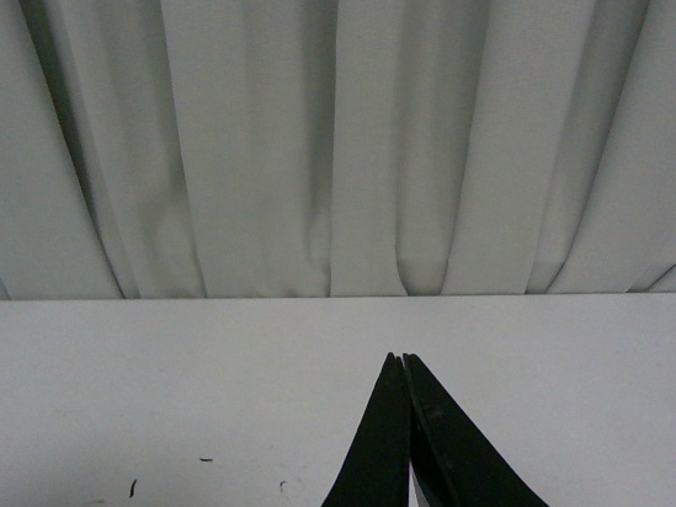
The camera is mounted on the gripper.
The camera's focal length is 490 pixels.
The photo places the surface at x=111, y=33 at a depth of 401 mm.
The photo places the surface at x=628, y=126 at a depth of 436 mm.
The photo places the surface at x=462, y=52 at a depth of 426 mm.
